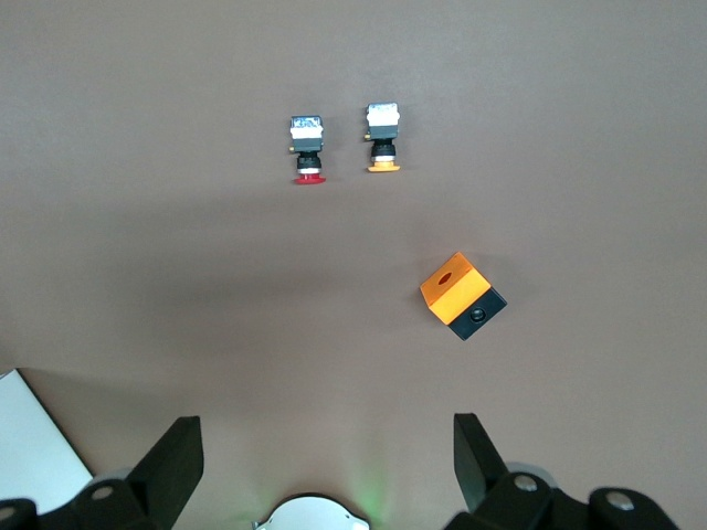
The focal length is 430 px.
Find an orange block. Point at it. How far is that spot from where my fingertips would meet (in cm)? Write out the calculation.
Where the fingertips would meet: pixel (327, 422), depth ~ 16.4 cm
Orange block: pixel (457, 284), depth ~ 50.3 cm
Forward = object depth - fingertip depth = 50.3 - 16.4 = 33.9 cm
Right of the fingertips ~ 13.0 cm
Down from the fingertips ~ -3.9 cm
Straight-line distance = sqrt(forward**2 + right**2 + down**2) = sqrt(33.9**2 + 13.0**2 + (-3.9)**2) = 36.5 cm
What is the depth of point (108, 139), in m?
0.52
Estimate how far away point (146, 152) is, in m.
0.53
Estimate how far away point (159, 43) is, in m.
0.49
